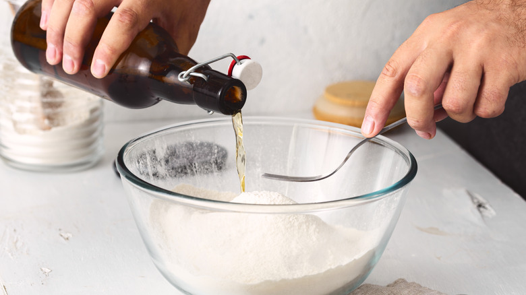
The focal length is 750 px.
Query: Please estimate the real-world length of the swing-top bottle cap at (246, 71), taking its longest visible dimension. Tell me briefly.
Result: Measured end to end, the swing-top bottle cap at (246, 71) is approximately 2.6 cm.
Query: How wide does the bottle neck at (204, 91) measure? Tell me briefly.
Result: Side to side, the width of the bottle neck at (204, 91) is about 3.1 cm.
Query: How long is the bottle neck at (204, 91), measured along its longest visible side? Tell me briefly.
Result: End to end, the bottle neck at (204, 91) spans about 7.1 cm.
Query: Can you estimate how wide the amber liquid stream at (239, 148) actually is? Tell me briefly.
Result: The true width of the amber liquid stream at (239, 148) is 0.7 cm.
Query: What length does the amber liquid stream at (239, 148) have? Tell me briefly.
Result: Measured along its longest side, the amber liquid stream at (239, 148) is about 6.5 cm.
